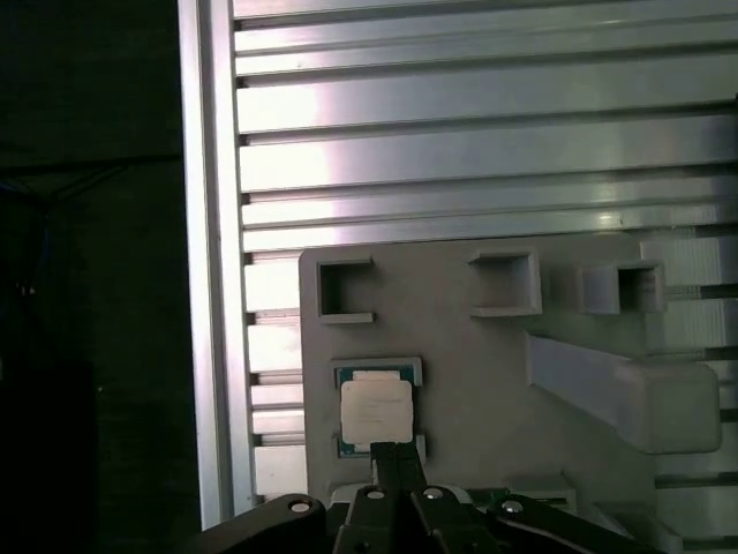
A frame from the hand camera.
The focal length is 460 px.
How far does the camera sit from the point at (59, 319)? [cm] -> Around 115.8 centimetres.
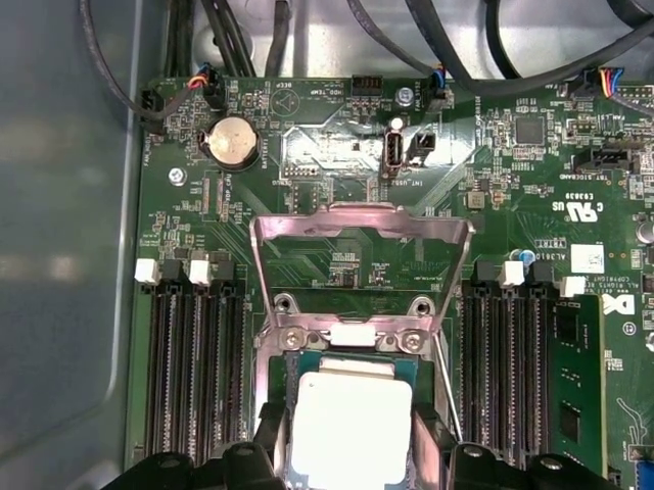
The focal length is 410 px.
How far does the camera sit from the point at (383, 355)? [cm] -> Around 15.6 centimetres.
